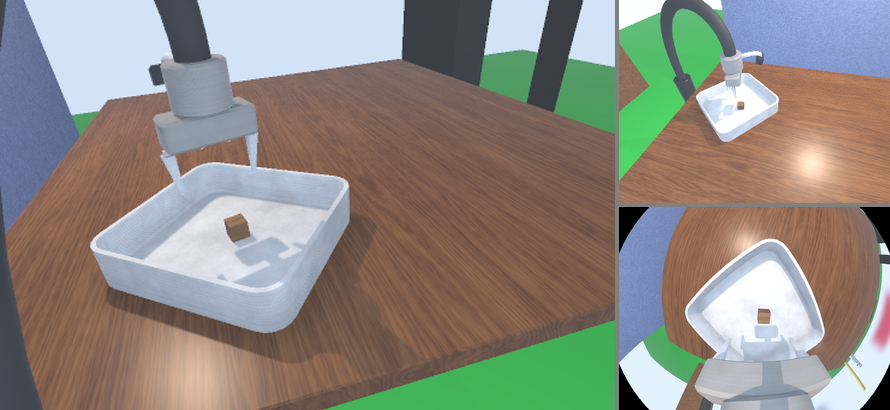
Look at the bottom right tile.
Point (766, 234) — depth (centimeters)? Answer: 16.7 cm.
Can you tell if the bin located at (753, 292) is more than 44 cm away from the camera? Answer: No.
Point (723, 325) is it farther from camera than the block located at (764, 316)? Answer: Yes.
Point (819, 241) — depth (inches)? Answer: 6.4 in.
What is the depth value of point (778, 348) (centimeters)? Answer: 26.5 cm.
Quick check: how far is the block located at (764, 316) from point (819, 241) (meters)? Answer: 0.269 m.
